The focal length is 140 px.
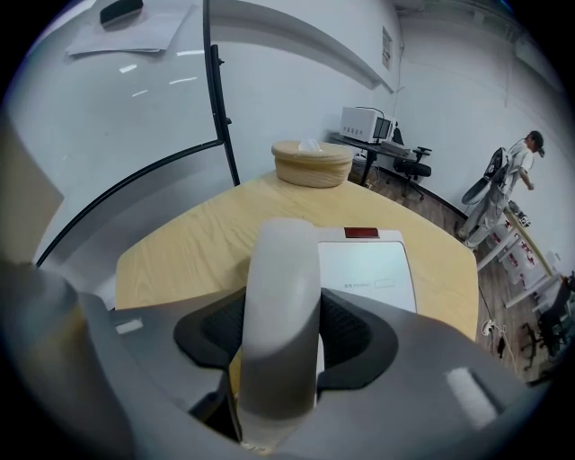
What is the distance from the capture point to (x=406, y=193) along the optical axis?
72.12 inches

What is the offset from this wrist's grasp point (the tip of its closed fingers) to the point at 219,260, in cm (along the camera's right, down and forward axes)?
(-10.1, 0.1, 9.3)

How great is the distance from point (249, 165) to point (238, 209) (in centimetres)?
67.5

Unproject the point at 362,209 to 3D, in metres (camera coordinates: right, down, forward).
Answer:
(0.160, -0.037, 0.271)

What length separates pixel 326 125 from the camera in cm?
106.0

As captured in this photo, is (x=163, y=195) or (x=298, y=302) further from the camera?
(x=163, y=195)

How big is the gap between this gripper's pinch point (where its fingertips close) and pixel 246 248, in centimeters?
12.6

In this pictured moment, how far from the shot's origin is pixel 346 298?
7.4 cm

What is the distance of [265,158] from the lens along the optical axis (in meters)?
0.881

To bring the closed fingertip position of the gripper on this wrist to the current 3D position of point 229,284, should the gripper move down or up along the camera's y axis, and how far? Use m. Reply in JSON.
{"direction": "down", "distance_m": 0.028}

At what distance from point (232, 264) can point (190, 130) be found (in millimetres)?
420

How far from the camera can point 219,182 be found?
740mm

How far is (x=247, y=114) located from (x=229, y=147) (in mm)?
435

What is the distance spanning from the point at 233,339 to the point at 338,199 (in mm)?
302

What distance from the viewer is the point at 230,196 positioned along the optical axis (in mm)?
320

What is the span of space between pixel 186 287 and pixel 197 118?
1.485ft

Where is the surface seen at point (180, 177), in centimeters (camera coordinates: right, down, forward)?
(-55.6, -25.5, 57.1)

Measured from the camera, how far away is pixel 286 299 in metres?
0.078

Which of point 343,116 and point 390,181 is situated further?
point 390,181

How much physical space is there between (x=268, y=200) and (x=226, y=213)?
94 mm

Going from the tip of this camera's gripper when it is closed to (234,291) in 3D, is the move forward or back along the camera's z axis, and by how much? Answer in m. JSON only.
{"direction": "back", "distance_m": 0.022}

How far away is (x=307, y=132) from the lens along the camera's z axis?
0.981m

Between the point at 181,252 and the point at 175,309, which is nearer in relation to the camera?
the point at 175,309

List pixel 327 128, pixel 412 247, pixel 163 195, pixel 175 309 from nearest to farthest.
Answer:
pixel 175 309, pixel 412 247, pixel 163 195, pixel 327 128

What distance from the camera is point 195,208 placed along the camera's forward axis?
11.61 inches

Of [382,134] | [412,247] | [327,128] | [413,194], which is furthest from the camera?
[413,194]

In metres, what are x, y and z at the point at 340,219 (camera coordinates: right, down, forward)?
(0.100, -0.014, 0.253)
